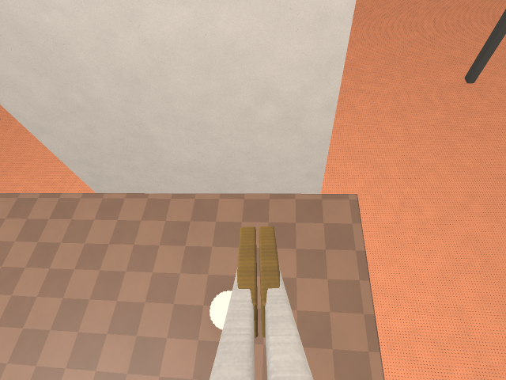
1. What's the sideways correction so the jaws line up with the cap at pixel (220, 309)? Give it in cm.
Roughly 4 centimetres to the left.
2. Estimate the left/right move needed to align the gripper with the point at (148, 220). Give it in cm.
Around 18 centimetres to the left.
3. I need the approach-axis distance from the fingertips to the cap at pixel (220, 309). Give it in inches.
About 7 inches.
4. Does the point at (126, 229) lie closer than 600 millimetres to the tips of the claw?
yes
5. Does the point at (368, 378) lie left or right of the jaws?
It's right for the point at (368, 378).
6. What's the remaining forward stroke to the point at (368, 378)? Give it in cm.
12 centimetres from the fingertips.
